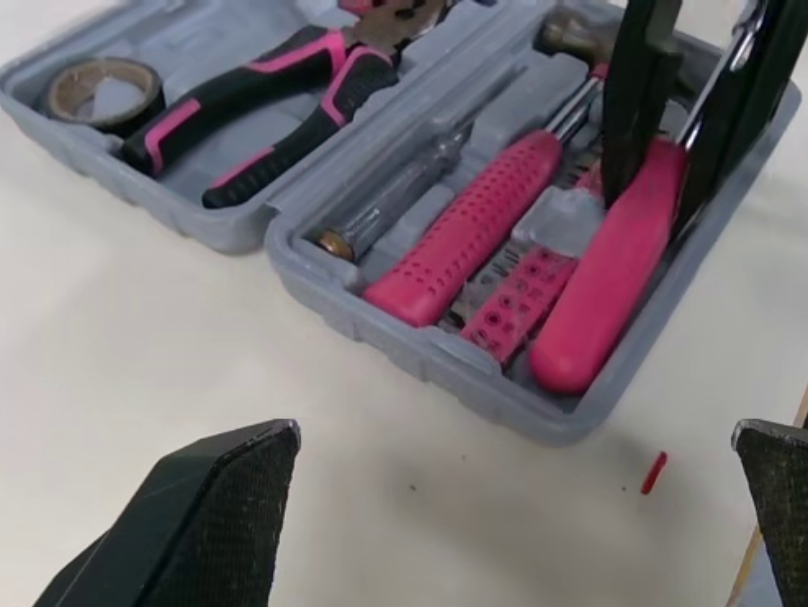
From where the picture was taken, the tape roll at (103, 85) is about 24.5cm away.
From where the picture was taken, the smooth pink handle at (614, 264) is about 19.7cm away.
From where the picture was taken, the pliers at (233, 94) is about 24.0cm away.
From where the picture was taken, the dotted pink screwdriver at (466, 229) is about 21.0cm away.
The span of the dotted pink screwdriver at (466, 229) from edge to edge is 2.1cm.
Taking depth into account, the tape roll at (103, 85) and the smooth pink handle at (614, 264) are 20.5cm apart.
